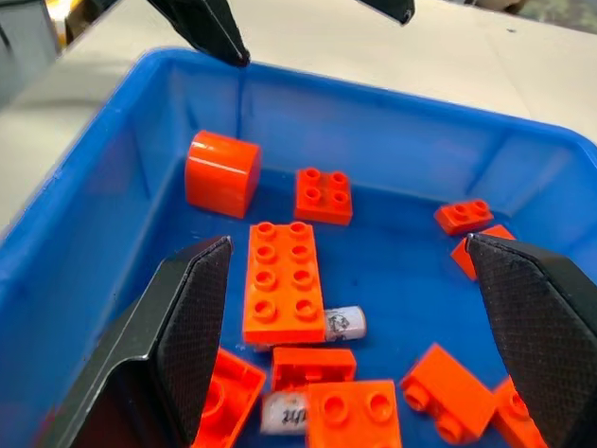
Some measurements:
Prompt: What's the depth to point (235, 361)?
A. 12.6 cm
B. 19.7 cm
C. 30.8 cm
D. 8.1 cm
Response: A.

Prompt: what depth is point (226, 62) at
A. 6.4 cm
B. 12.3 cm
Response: B.

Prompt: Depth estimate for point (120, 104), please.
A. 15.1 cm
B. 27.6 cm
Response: A.

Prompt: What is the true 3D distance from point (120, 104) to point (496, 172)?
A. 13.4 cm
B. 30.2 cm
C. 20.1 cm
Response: C.

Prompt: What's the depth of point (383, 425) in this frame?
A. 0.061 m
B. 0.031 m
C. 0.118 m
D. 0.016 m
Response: C.

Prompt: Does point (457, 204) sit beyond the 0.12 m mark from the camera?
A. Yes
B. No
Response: A.

